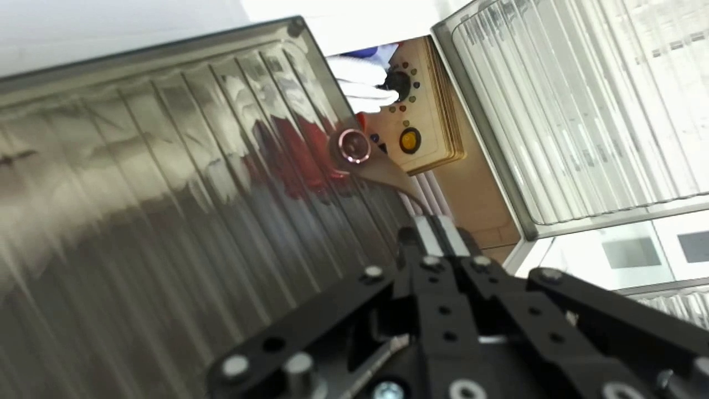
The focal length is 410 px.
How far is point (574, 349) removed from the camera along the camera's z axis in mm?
85

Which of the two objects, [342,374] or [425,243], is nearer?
[342,374]

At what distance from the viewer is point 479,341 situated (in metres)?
0.089

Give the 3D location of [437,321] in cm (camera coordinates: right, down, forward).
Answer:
(1.9, 2.8, 9.4)

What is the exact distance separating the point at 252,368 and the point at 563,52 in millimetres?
309

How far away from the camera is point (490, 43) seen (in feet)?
1.068

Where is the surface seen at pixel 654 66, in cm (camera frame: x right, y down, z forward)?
(19.7, -8.7, 26.6)

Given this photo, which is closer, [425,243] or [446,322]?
[446,322]

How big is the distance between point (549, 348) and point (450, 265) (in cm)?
4.6

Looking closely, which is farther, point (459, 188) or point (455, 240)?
point (459, 188)

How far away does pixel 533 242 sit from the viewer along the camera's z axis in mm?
363

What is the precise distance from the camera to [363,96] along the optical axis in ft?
1.030

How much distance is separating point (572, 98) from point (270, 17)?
0.225 meters

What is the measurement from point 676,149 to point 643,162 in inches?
0.80

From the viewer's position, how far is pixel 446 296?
10.5 cm

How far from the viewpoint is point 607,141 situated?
30.3 cm

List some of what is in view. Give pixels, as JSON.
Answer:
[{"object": "brown handle", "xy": [388, 172]}]

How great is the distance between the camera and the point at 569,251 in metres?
0.365
